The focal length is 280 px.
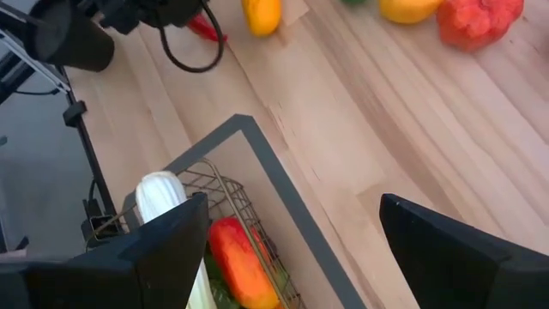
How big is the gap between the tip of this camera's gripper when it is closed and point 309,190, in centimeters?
28.5

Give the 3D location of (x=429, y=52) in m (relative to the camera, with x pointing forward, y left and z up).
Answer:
(0.359, -0.203, 0.136)

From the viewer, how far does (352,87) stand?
0.39 metres

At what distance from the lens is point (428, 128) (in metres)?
0.35

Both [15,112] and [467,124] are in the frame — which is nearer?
[467,124]

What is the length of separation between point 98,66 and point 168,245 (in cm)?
59.4

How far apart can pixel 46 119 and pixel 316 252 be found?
2.18 meters

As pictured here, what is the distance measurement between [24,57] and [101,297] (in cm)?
69.2

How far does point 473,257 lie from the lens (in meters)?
0.06

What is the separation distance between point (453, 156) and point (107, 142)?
0.57 m

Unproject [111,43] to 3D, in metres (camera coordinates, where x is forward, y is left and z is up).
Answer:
(0.542, 0.317, 0.224)

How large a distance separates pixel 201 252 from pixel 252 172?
0.33 m

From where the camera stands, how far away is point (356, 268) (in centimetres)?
35.9

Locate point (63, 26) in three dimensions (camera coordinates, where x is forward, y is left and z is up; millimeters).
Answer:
(460, 351, 219)

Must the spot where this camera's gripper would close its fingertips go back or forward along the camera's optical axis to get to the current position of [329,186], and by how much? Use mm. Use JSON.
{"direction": "forward", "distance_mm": 272}

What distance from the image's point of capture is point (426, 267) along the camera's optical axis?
8.0cm

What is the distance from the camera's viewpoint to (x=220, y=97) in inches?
17.90

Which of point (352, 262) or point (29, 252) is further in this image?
point (29, 252)

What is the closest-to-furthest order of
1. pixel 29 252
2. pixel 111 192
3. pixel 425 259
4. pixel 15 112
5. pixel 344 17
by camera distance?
pixel 425 259 < pixel 344 17 < pixel 111 192 < pixel 29 252 < pixel 15 112

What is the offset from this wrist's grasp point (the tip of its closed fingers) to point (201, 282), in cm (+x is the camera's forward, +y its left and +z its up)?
(15.4, 7.9, -10.1)

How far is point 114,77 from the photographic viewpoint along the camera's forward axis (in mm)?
540

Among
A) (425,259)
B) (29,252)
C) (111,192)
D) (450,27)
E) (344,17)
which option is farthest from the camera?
(29,252)

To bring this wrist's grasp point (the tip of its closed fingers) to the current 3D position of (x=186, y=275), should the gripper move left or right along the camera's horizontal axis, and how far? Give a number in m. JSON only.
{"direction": "left", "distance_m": 0.037}

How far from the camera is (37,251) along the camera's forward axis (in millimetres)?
1731

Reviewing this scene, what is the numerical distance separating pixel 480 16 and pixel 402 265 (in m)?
0.33

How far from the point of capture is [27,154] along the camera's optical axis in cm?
186.6

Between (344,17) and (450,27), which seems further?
(344,17)
